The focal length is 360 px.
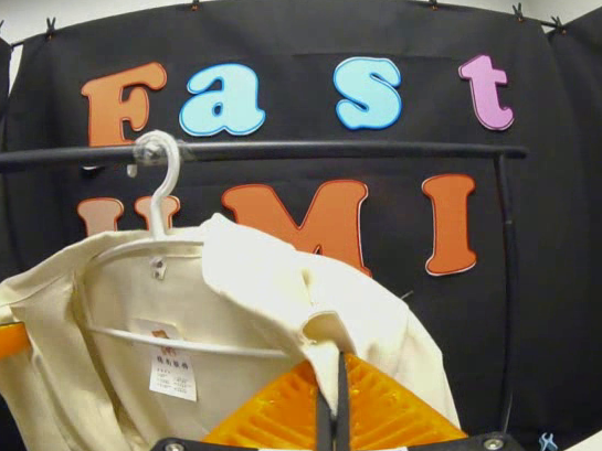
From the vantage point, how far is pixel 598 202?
3.250 feet

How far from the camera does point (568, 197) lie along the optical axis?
3.377ft

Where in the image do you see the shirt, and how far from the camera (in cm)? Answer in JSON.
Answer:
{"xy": [105, 353], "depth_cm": 31.1}

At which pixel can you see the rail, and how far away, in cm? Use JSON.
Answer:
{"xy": [337, 150], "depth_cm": 33.7}

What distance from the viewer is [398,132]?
985 millimetres

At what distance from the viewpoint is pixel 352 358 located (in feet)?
0.465

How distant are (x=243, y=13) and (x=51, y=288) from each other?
1.125 metres

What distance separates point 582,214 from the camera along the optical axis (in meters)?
1.033

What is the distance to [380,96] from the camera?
978mm

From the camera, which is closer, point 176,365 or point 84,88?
point 176,365

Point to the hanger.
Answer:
[155, 199]

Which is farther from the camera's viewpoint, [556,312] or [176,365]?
[556,312]

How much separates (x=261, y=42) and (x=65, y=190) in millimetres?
825

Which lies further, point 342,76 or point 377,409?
point 342,76

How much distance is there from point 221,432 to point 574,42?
5.663 feet

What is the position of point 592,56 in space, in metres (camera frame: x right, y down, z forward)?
(1.160, -0.740, 0.879)

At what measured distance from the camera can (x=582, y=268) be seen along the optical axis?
1.030 metres

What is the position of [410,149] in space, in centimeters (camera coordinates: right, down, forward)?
(12.0, -9.4, 36.5)

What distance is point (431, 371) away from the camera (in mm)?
195

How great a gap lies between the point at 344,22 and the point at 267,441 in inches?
49.17
